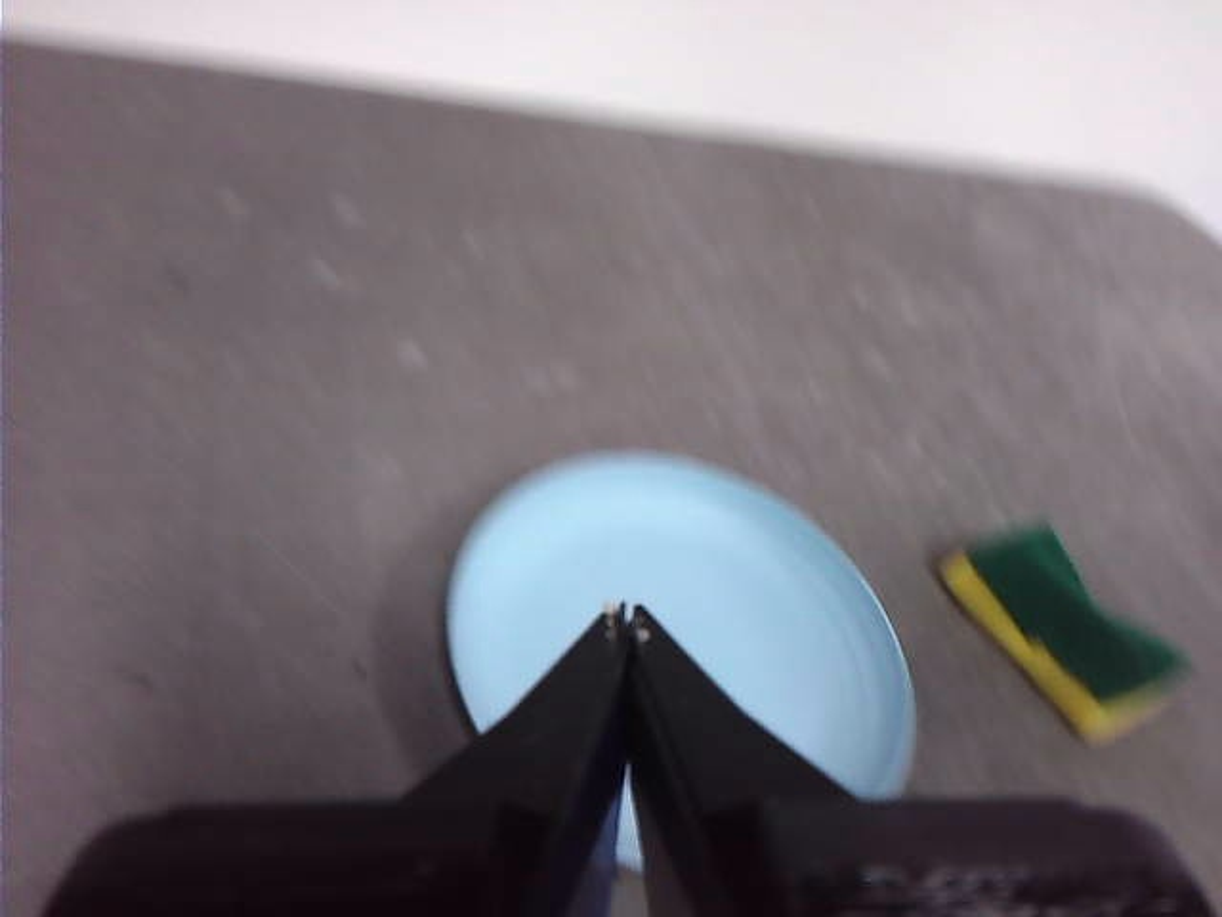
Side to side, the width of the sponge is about 53 mm.
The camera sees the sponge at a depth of 433 mm.
